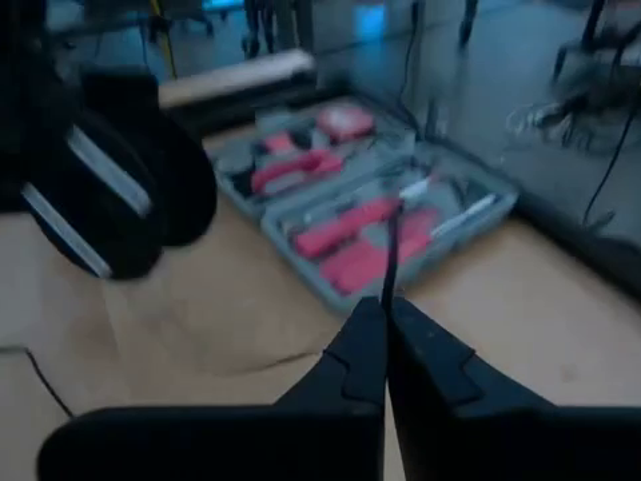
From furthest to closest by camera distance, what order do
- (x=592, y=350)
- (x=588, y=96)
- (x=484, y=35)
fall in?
1. (x=484, y=35)
2. (x=588, y=96)
3. (x=592, y=350)

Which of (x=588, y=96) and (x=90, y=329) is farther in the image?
(x=588, y=96)

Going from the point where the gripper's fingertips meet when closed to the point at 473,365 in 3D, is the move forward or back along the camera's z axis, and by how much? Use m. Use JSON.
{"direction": "back", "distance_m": 0.039}

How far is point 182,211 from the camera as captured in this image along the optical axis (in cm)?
17.4

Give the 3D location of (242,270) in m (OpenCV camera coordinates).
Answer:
(-0.064, 0.025, 0.365)

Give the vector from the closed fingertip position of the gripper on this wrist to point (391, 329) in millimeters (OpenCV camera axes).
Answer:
(-2, -1, -22)

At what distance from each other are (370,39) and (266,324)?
299.1 cm

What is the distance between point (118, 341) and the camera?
1.054ft

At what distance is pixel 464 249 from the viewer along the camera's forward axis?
369 millimetres

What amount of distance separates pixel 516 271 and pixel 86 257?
30.5 centimetres

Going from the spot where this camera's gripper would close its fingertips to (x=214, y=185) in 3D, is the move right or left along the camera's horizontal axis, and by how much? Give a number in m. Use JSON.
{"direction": "left", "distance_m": 0.058}

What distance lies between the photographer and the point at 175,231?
0.177 metres

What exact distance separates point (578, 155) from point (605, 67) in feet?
2.742

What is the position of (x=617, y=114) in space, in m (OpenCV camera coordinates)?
(1.461, -0.620, 2.054)

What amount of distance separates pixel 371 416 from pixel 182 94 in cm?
60.8

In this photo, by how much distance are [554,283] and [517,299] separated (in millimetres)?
38

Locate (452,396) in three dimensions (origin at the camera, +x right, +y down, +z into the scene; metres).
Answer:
(0.019, 0.022, 0.060)

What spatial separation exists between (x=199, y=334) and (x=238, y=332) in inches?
1.11

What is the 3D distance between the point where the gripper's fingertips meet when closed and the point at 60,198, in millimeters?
141

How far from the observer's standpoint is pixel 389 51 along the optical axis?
9.111ft

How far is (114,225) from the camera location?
169mm

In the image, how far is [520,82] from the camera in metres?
2.368

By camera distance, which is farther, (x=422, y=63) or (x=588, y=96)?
(x=422, y=63)

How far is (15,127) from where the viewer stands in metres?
0.197

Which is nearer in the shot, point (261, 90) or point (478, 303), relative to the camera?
point (478, 303)

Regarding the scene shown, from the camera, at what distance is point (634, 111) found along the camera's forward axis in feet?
6.718

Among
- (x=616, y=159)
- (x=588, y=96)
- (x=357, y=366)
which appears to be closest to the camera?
(x=357, y=366)
